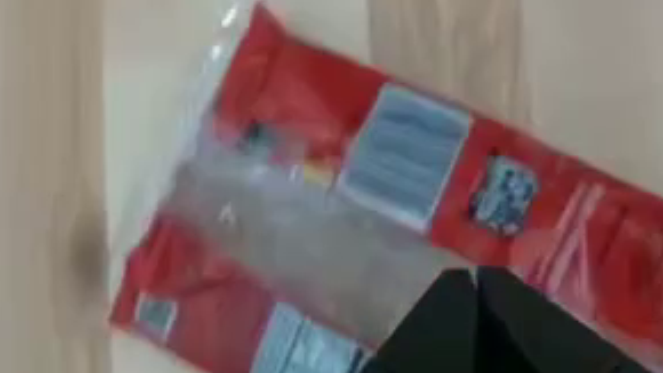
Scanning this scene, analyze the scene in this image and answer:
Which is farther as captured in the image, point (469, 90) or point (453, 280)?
point (469, 90)

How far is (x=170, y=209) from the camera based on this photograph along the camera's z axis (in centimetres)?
23.4

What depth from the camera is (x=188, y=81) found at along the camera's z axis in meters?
0.24

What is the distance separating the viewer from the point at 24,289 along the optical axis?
240mm

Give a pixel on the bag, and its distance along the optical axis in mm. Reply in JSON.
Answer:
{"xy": [419, 220], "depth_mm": 219}

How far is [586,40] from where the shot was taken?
8.55 inches

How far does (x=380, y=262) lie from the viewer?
0.22 metres

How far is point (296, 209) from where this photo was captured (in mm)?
227

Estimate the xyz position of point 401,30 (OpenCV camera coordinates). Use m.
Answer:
(0.022, -0.048, 0.227)

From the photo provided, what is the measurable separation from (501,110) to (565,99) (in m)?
0.02

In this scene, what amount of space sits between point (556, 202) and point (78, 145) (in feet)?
0.49

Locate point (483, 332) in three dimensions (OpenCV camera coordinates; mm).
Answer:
(18, 17, 86)

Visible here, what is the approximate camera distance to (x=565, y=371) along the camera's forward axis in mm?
71

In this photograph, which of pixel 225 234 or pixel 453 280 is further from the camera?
pixel 225 234

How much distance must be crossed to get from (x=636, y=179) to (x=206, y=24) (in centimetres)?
14.1

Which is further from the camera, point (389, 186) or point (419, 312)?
point (389, 186)

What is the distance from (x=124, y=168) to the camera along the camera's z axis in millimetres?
238

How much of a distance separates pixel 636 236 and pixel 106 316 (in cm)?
16.0
